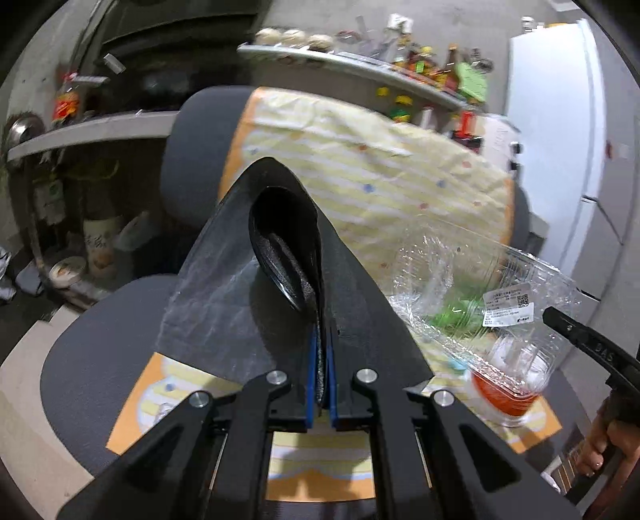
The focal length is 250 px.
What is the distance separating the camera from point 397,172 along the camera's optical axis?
37.1 centimetres

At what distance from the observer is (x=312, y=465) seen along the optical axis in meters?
0.160

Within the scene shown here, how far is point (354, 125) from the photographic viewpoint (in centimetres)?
36.7

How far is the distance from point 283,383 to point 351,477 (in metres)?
0.164

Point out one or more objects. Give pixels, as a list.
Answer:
- container [480, 280]
- black trash bag [224, 288]

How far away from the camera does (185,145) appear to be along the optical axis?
0.343 metres

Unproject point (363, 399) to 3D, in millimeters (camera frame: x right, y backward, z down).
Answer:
(14, -68, 40)

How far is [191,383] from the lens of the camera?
0.682ft

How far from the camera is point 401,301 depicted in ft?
1.363

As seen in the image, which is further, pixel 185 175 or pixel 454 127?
pixel 454 127

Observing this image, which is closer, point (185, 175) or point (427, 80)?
point (185, 175)

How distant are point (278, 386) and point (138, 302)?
32.6 centimetres

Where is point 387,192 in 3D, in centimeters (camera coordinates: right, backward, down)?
(11.1, -37.7, -12.6)

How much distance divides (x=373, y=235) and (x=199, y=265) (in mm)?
306

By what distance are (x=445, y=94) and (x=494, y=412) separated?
0.893 meters

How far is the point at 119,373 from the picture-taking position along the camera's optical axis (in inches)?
6.98

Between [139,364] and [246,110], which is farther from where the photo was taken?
[246,110]

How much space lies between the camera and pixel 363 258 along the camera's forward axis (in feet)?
1.336
